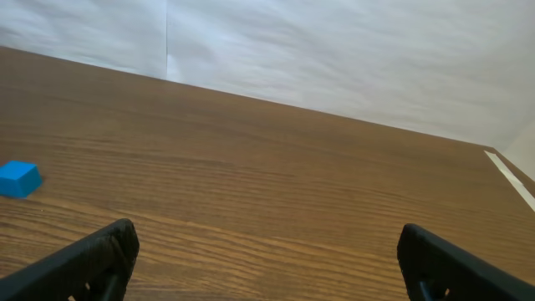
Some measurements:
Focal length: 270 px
fingers to the blue cube at column 17, row 177 how far
Report lengths in centimetres. Number only.
31.1
